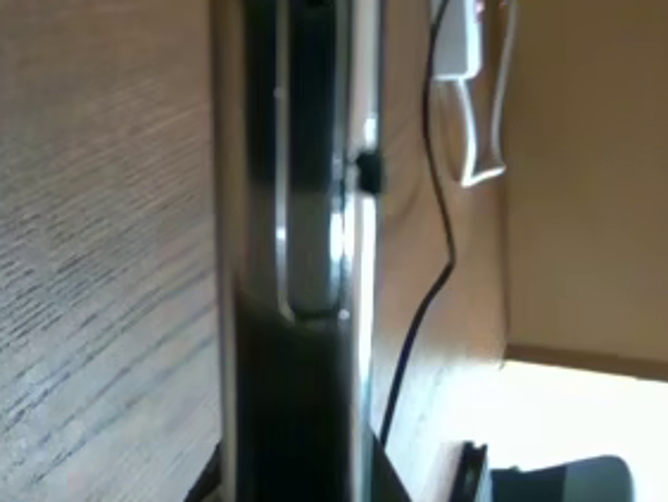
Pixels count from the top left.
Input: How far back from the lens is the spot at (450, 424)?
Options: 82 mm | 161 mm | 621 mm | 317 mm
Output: 621 mm
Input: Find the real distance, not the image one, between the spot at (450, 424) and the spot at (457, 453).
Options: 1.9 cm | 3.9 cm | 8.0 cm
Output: 3.9 cm
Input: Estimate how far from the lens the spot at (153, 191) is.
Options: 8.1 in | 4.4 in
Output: 8.1 in
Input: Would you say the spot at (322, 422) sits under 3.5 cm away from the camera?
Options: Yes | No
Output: No
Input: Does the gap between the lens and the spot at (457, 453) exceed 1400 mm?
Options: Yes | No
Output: No
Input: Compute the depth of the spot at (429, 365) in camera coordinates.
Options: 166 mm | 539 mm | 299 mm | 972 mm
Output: 539 mm
